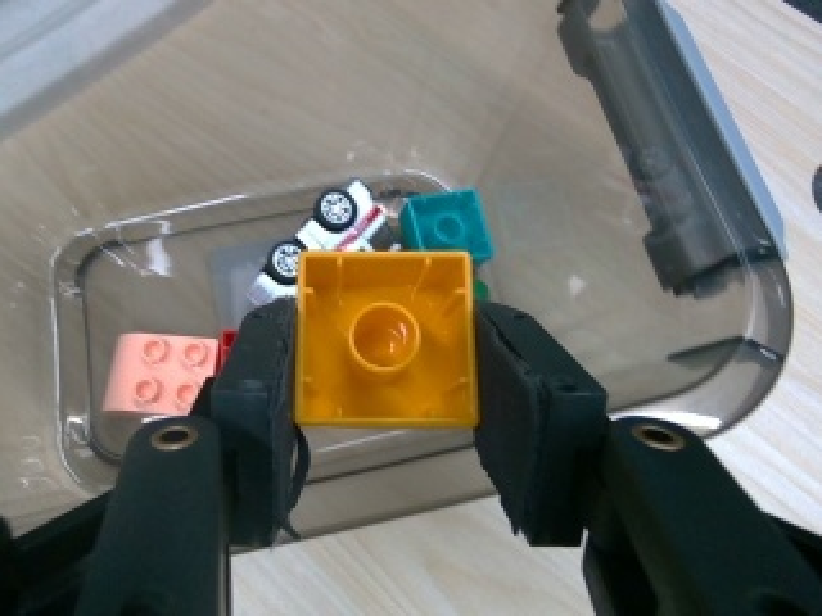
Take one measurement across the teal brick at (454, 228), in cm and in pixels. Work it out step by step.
Actual size ≈ 3.6 cm
Opposite edges: (402, 228), (486, 228)
Size in pixels = 486 − 402 = 84 px
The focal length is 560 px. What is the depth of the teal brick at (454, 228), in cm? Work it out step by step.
Depth = focal length × actual size / size in pixels = 560 × 3.6 / 84 = 24.0 cm
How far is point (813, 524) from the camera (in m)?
0.228
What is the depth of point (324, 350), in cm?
10.4
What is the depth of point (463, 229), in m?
0.239
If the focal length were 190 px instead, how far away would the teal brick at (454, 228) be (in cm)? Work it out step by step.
Depth = focal length × actual size / size in pixels = 190 × 3.6 / 84 = 8.1 cm
